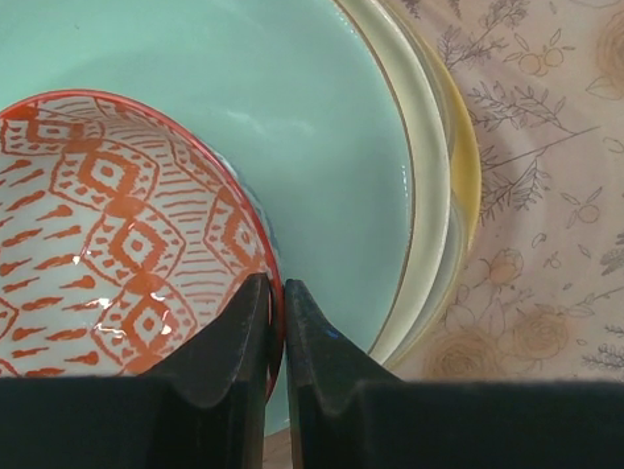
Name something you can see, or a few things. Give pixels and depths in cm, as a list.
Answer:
- mint-green plate [265, 78]: 18.1 cm

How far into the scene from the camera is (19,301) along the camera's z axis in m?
0.170

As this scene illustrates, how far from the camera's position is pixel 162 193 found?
0.178 m

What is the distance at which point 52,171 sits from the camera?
0.169 meters

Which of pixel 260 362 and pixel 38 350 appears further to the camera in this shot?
pixel 38 350

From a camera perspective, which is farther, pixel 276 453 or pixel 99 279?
pixel 276 453

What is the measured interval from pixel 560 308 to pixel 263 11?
20.1cm

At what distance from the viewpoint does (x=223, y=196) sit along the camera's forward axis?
0.561 feet

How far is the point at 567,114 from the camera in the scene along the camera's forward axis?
0.246 m

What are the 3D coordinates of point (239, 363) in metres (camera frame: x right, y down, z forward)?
(-0.012, 0.022, 0.086)

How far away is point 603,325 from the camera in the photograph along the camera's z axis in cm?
26.4

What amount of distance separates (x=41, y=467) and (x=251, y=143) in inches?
6.52

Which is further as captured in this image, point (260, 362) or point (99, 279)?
point (99, 279)

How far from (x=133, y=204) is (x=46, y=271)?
0.128 feet

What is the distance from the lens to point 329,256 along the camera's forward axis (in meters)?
0.189

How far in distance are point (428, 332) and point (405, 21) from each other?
6.04 inches

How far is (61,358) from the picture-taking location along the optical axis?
0.172 metres

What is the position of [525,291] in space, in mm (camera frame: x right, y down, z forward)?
(106, 28, 264)
